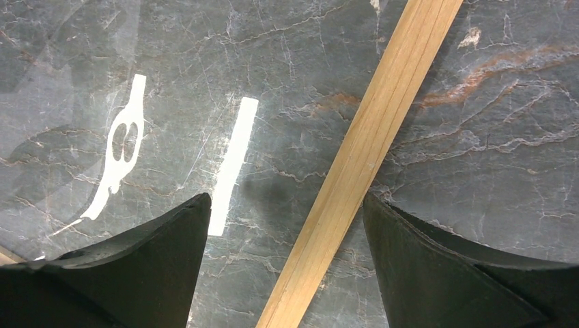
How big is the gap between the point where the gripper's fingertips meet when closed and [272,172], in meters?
0.025

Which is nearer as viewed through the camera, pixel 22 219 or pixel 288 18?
pixel 288 18

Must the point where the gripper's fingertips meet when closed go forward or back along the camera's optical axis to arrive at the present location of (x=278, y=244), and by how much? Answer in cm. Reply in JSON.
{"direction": "forward", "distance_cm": 2.6}

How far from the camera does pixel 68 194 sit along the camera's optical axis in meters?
0.204

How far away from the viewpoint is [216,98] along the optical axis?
170mm

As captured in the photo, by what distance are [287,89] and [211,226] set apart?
0.312 ft

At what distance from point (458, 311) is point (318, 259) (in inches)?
3.85

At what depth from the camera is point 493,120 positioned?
141 millimetres

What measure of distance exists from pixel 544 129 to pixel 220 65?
166 millimetres

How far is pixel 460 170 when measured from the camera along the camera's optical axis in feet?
0.484

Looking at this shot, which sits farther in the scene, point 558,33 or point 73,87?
point 73,87

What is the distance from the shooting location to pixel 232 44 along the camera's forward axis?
0.163 meters

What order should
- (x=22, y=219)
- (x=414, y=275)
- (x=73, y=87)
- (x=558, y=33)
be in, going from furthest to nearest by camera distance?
(x=22, y=219) > (x=73, y=87) > (x=558, y=33) > (x=414, y=275)

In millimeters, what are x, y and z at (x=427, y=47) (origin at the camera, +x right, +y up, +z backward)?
(67, 56, -140)

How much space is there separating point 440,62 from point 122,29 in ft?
0.591

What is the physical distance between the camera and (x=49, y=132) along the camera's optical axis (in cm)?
20.0

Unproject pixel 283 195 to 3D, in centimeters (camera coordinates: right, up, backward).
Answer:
(-0.3, -1.7, -17.0)

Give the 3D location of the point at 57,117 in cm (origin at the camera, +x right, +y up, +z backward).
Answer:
(-15.6, 3.2, -19.7)

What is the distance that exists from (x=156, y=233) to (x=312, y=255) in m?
0.092

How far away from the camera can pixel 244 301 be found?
0.186 m

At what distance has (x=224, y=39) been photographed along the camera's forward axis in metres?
0.164

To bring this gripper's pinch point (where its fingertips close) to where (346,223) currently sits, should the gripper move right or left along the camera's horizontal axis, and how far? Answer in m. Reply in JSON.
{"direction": "right", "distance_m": 0.032}

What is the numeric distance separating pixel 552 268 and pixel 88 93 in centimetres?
23.0

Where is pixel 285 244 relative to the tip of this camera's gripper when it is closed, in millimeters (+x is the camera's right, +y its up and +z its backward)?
(0, -30, -25)

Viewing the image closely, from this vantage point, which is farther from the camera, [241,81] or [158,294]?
[241,81]

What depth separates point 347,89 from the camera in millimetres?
154

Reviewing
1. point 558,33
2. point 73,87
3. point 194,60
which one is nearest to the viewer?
point 558,33
